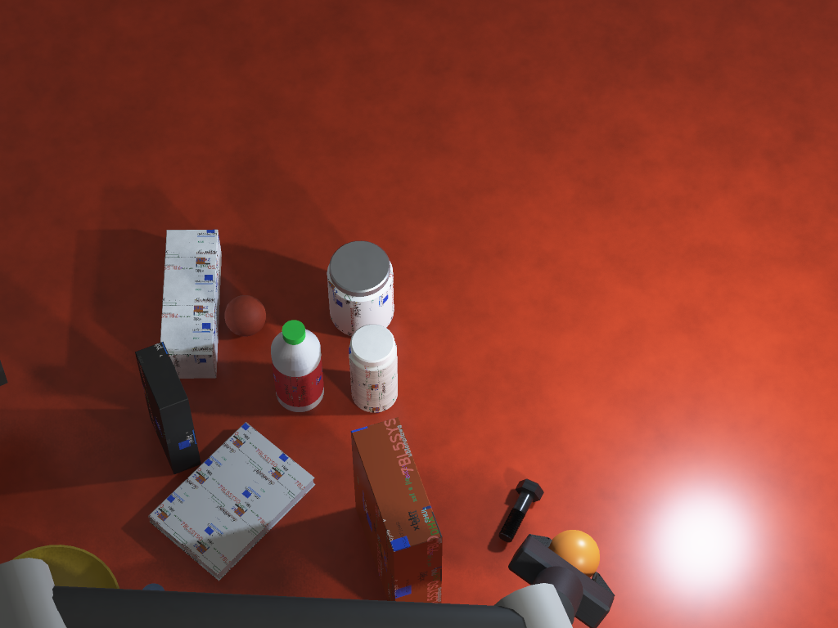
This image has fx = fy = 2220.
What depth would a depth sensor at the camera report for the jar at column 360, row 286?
2.96 m
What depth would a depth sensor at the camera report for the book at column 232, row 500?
2.91 m
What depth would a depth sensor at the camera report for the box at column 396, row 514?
2.68 m
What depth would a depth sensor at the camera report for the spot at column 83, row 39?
3.32 m
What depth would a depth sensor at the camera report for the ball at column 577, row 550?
2.72 m
